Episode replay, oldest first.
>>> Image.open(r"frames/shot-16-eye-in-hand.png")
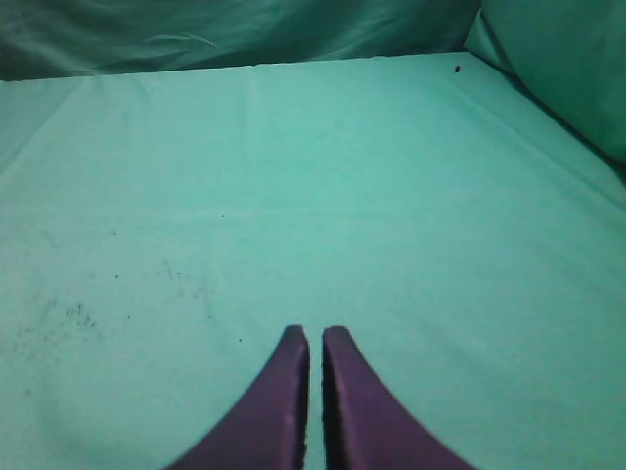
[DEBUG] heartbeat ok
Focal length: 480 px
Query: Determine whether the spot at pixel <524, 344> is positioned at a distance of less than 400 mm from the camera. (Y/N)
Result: Y
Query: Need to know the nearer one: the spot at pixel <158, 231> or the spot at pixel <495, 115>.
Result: spot at pixel <158, 231>
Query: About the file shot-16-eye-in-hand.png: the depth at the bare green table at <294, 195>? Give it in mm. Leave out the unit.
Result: 421
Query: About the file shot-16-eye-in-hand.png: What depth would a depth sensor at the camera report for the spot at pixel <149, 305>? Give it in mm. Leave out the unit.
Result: 327
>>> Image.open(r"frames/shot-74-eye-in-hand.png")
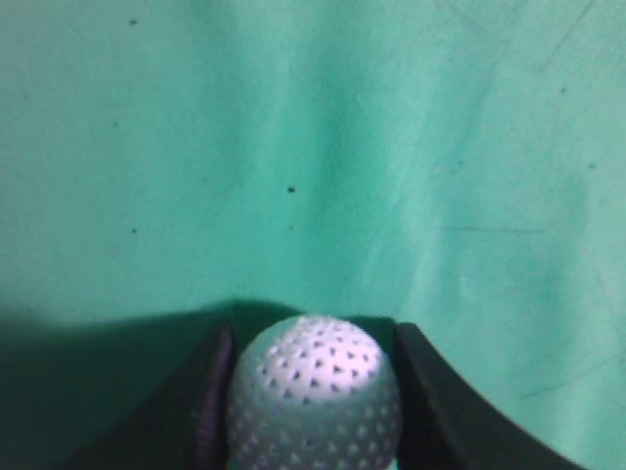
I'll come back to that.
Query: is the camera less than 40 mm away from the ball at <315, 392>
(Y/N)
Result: N
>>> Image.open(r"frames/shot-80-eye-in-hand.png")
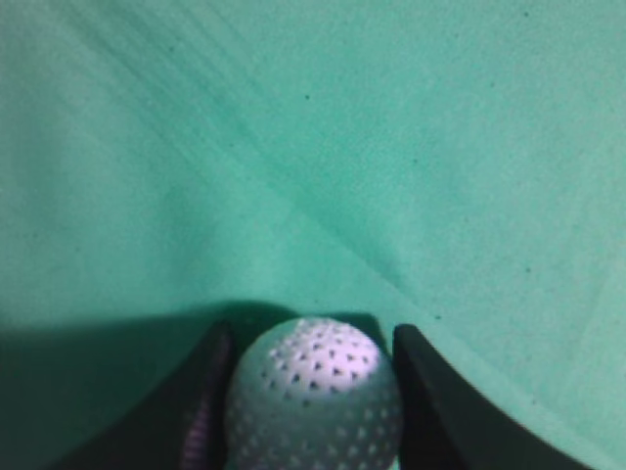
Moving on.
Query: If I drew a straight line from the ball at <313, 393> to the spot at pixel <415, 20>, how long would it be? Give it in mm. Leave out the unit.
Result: 102
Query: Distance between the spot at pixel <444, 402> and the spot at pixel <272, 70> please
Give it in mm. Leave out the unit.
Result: 94
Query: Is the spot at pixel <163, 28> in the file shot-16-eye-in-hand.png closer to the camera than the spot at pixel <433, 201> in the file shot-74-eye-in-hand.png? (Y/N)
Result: N
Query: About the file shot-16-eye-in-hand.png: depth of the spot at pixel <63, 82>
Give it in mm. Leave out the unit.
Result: 663
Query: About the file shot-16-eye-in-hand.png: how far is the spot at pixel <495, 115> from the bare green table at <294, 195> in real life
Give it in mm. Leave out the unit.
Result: 243
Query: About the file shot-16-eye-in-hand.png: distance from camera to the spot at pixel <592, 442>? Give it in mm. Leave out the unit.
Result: 238
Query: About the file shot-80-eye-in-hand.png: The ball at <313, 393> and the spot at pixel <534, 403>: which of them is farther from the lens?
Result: spot at pixel <534, 403>
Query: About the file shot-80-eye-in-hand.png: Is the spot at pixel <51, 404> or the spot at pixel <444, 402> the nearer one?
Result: spot at pixel <444, 402>
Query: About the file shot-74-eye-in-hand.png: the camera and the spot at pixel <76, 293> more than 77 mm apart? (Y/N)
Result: Y
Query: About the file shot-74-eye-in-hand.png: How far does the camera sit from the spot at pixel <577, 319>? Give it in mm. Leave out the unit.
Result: 135
